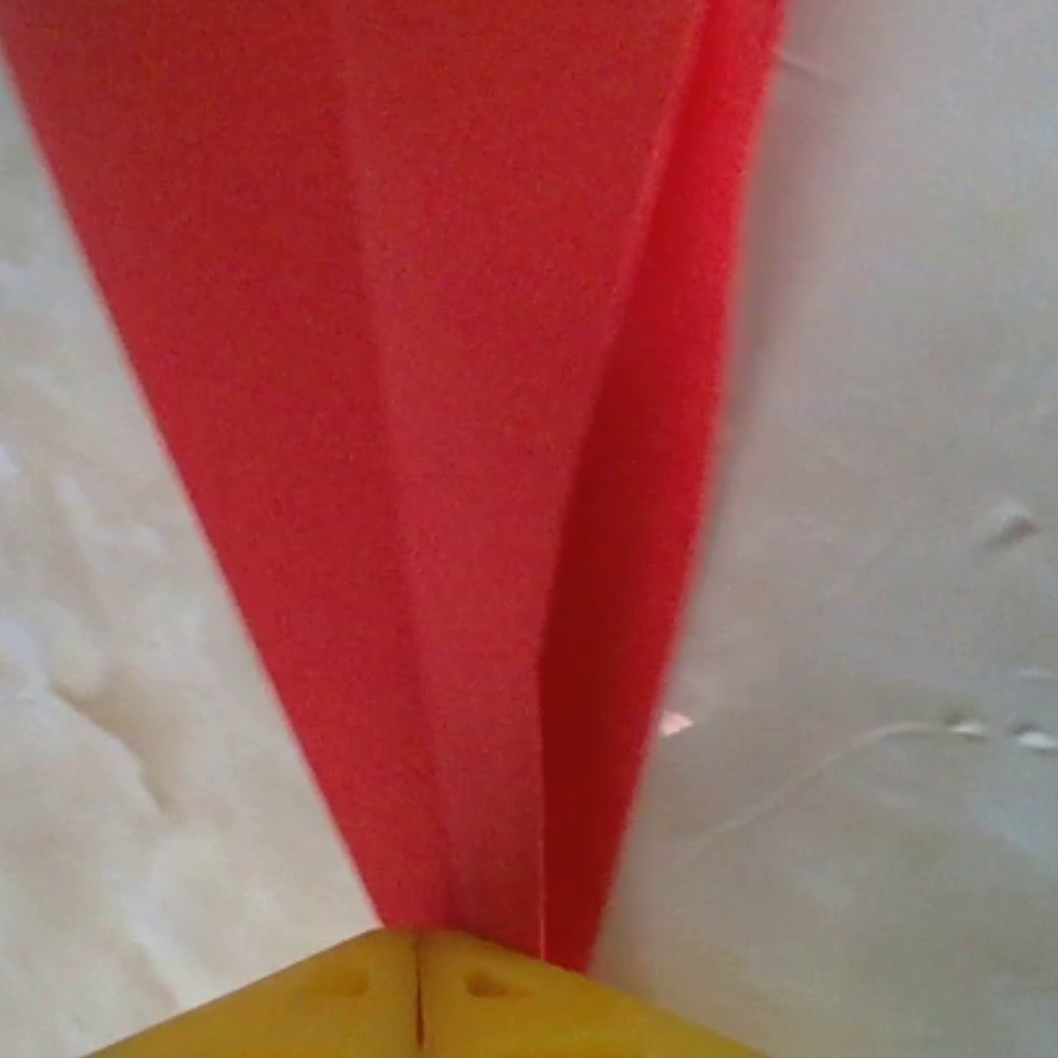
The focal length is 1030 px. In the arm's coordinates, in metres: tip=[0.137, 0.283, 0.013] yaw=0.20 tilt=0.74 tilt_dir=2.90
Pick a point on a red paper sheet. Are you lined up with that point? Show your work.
Red paper sheet: pixel (403, 207)
Where the gripper would land if lowered vertically: (451, 961)
Gap right in the image ≈ -0.003 m
Gap up in the image ≈ 0.068 m
Image right, in the arm's axes = (cos(yaw), sin(yaw)) = (cos(0.20), sin(0.20)) = (0.980, 0.199)
Image up, in the arm's axes = (-sin(yaw), cos(yaw)) = (-0.199, 0.980)
Move = gap right × image right + gap up × image up = -0.003 × (0.980, 0.199) + 0.068 × (-0.199, 0.980) = (-0.016, 0.066) m
Goal = tip + move = (0.137, 0.283) + (-0.016, 0.066) = (0.121, 0.349) m
Distance to move = √((-0.016)² + 0.066²) = 0.068 m
Lined up (within 0.02 m)? 0.068 ≥ 0.02, so no
